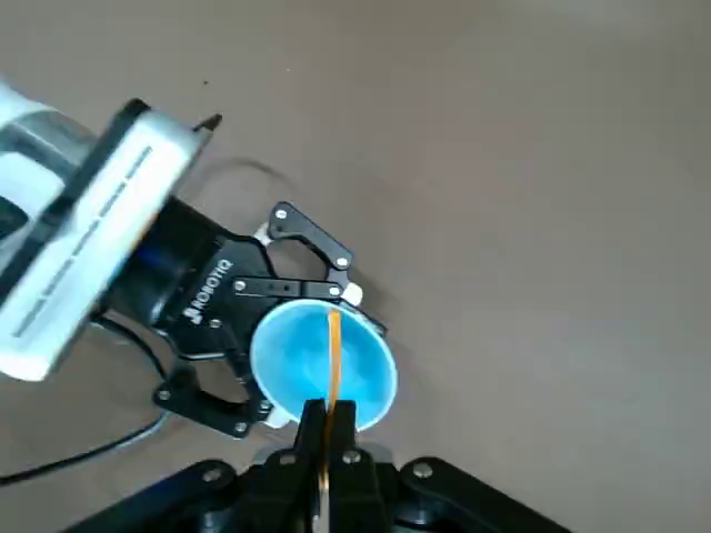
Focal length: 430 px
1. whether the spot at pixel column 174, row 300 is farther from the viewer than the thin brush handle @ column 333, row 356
yes
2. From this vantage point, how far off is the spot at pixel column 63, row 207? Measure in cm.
approx. 16.1 cm
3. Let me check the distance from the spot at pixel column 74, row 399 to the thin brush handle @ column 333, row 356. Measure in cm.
approx. 27.4 cm
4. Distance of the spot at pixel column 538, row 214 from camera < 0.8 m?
yes
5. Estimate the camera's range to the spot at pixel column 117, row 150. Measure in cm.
approx. 16.6 cm
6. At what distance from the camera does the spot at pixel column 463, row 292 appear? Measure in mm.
approx. 328 mm
